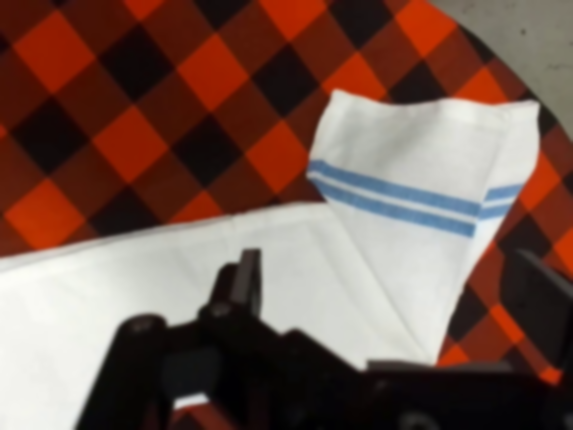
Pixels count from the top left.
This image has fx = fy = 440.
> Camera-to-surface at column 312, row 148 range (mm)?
342
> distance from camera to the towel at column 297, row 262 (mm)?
344
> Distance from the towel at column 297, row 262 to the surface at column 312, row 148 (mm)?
91
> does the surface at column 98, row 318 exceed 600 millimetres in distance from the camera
No.
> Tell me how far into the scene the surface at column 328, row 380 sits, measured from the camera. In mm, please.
85
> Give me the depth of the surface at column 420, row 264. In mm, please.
315
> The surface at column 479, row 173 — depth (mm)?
301
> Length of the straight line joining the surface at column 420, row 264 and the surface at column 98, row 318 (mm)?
239
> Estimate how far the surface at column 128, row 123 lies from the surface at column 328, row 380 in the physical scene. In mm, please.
287
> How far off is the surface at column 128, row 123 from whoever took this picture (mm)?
324
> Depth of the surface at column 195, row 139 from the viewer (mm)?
332
